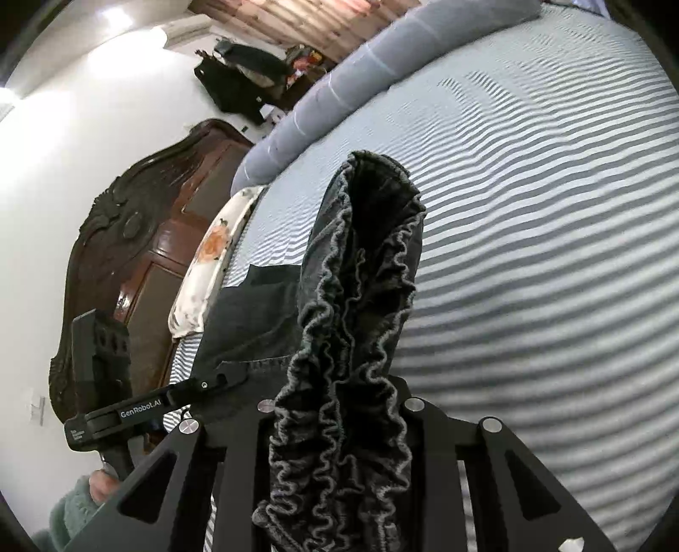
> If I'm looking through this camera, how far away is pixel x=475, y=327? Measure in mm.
Roughly 182mm
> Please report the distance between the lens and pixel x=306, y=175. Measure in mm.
Roughly 681mm
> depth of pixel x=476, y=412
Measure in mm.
Roughly 149mm
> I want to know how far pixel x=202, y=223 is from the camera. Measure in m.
Roughly 1.271m
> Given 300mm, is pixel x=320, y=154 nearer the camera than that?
No
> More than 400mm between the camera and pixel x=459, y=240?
No
